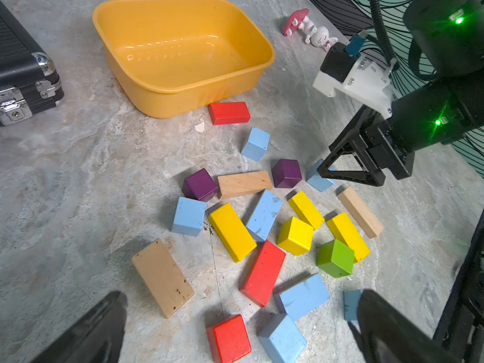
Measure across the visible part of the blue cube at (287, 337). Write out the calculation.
True size ≈ 3.7 cm
Edge pixels: (266, 352), (299, 330)
Size in the image = √((299 - 266)² + (352 - 330)²) = 40 px
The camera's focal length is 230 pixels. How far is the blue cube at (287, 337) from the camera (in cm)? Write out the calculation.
Distance from the camera = focal length × true size / size in the image = 230 × 3.7 / 40 = 21.3 cm
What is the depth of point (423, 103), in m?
0.23
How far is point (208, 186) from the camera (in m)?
0.27
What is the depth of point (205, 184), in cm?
26.9
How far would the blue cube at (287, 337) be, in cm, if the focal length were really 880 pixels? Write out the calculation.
Distance from the camera = focal length × true size / size in the image = 880 × 3.7 / 40 = 81.4 cm
